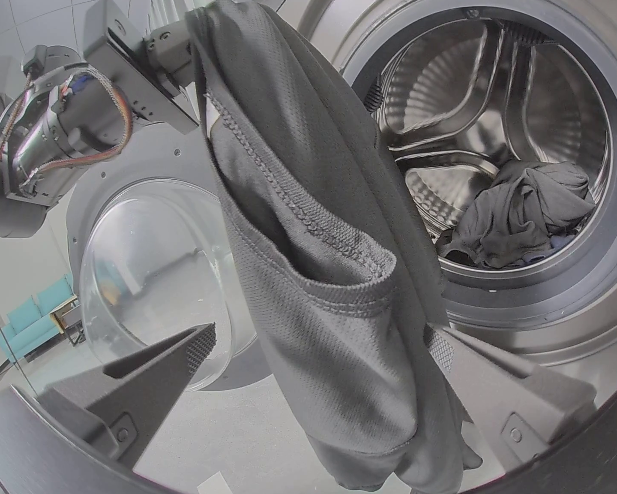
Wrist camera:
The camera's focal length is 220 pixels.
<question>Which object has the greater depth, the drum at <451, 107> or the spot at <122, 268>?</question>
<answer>The drum at <451, 107>.</answer>
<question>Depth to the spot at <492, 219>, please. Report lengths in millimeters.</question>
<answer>Roughly 260 mm.</answer>
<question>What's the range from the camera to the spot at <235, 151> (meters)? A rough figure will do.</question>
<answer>Roughly 0.08 m.</answer>
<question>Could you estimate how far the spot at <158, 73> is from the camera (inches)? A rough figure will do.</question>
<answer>Roughly 4 in.</answer>
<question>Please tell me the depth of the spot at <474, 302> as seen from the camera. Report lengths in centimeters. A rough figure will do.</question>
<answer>Roughly 22 cm.</answer>
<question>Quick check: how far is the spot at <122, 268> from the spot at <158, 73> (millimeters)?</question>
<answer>Roughly 281 mm.</answer>
